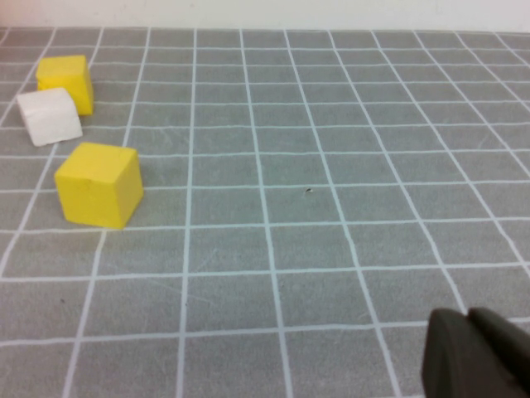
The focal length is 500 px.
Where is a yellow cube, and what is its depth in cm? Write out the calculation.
Pixel: (98, 182)
Edges: (55, 179), (143, 190)
Size in pixels = √((143 − 55)² + (190 − 179)²) = 89 px
Actual size ≈ 5.3 cm
Depth = focal length × actual size / size in pixels = 500 × 5.3 / 89 = 29.8 cm
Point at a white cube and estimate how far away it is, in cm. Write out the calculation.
Pixel: (48, 111)
Edges: (44, 90), (55, 142)
Size in pixels = √((55 − 44)² + (142 − 90)²) = 53 px
Actual size ≈ 3.8 cm
Depth = focal length × actual size / size in pixels = 500 × 3.8 / 53 = 35.8 cm
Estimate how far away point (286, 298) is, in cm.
26.5
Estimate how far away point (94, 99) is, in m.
0.422
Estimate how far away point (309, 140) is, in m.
0.388
